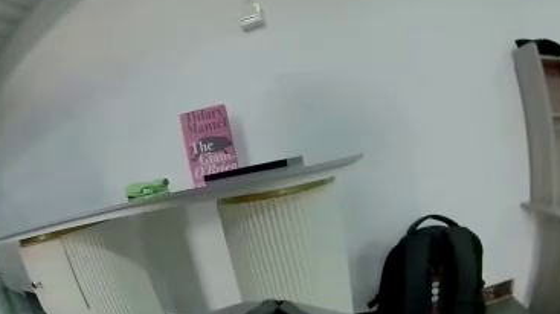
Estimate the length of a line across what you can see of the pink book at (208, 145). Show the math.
Physical size: about 16.1 cm
Edge pixels: (187, 150), (233, 140)
Size in the image = sqrt((233 - 187)^2 + (150 - 140)^2) = 47 px
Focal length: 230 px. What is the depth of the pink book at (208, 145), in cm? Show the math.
Depth = focal length * physical size / size in the image = 230 * 16.1 / 47 = 78.8 cm
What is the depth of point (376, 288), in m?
0.823
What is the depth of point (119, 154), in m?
0.987
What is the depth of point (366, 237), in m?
0.803
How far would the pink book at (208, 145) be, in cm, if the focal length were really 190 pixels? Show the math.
Depth = focal length * physical size / size in the image = 190 * 16.1 / 47 = 65.1 cm
